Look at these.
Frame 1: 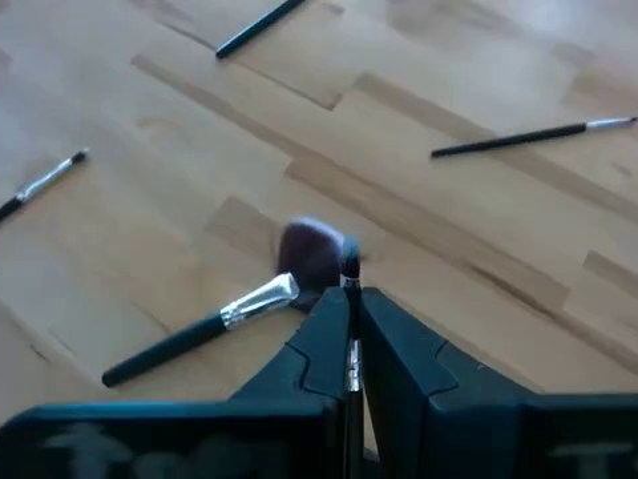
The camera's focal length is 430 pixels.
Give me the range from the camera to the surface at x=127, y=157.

293 millimeters

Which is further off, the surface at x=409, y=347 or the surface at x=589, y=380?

The surface at x=589, y=380

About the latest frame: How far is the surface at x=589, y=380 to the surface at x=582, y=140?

152 millimeters

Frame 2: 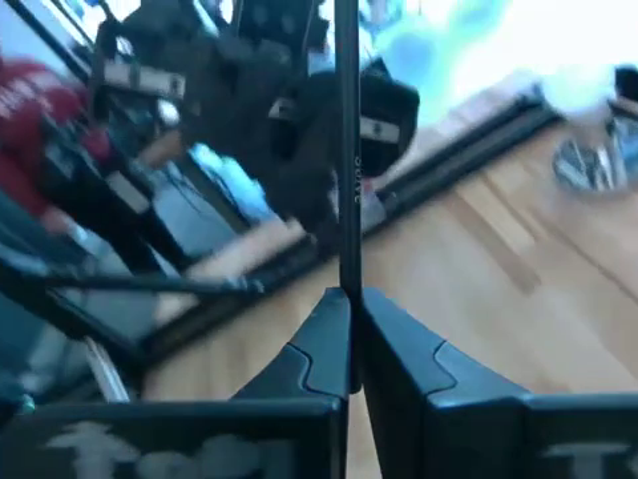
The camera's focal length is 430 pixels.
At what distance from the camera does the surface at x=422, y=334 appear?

78 millimeters

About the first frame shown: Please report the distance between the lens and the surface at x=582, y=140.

281 millimeters

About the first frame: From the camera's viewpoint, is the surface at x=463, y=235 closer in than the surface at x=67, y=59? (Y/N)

Y

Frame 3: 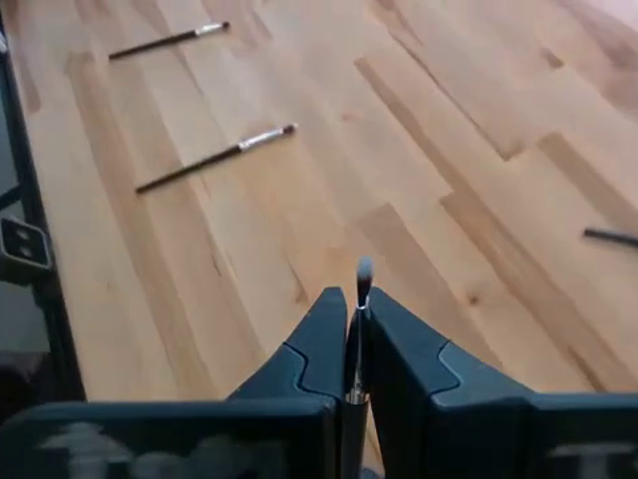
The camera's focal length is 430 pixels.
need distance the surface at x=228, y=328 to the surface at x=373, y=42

278 millimeters

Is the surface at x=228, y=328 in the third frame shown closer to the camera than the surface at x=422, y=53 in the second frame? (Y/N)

Y

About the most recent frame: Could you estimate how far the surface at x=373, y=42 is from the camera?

388 millimeters

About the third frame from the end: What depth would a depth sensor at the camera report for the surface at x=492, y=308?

245 millimeters

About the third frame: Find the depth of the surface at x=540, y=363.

265 millimeters

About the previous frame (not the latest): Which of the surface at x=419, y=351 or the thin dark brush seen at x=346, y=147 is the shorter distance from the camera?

The surface at x=419, y=351

